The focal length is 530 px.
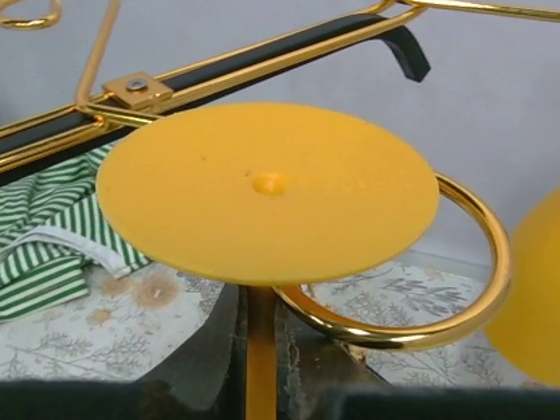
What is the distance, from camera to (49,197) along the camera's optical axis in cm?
56.1

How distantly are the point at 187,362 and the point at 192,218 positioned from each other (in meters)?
0.03

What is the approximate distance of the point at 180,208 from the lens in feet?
0.34

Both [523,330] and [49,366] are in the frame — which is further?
[49,366]

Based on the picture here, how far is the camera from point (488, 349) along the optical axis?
41.5 centimetres

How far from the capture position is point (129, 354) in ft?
1.40

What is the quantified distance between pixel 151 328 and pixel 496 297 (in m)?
0.39

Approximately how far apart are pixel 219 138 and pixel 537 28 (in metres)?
0.32

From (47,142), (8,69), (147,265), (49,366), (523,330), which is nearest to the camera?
(47,142)

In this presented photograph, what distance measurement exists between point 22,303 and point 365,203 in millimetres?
443

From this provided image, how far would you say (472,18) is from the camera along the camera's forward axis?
14.66 inches

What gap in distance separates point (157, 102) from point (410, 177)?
0.303 ft

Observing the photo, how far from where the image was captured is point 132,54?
50.2cm

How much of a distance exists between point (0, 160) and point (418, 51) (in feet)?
0.61

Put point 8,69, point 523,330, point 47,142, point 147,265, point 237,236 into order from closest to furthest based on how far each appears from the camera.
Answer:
1. point 237,236
2. point 47,142
3. point 523,330
4. point 147,265
5. point 8,69

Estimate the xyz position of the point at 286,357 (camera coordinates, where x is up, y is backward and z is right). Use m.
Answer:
(-0.025, -0.090, 0.001)

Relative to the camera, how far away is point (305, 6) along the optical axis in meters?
0.41

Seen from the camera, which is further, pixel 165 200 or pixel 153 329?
pixel 153 329

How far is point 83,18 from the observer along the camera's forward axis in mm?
497

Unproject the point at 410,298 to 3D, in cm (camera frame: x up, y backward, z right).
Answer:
(-7.7, -45.8, 11.3)

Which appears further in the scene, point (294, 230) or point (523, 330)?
point (523, 330)

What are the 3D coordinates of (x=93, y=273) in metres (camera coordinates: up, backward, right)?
(-0.061, -0.500, -0.180)

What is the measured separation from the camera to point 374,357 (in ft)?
1.36
